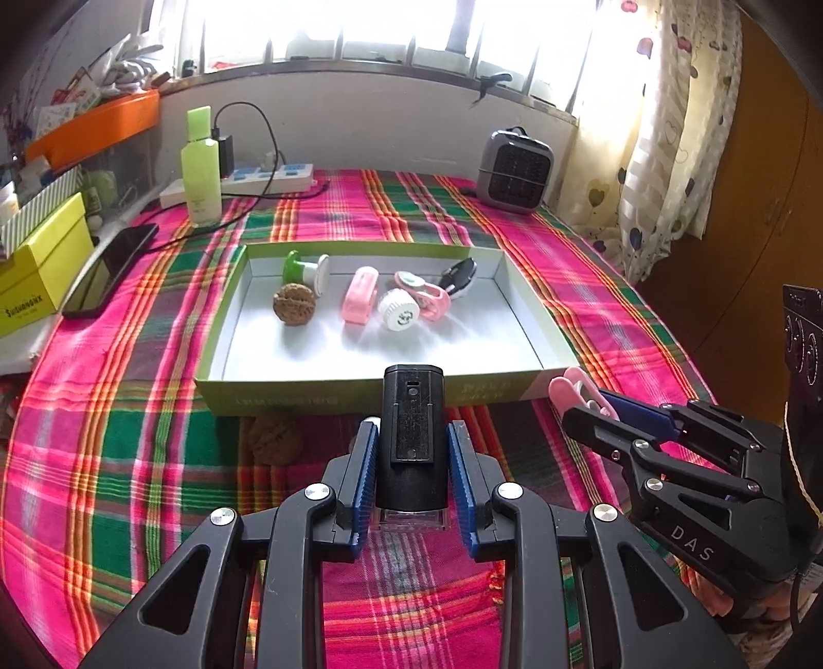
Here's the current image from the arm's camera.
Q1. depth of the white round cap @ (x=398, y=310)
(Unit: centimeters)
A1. 22.4 cm.

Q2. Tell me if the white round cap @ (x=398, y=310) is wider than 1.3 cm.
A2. Yes.

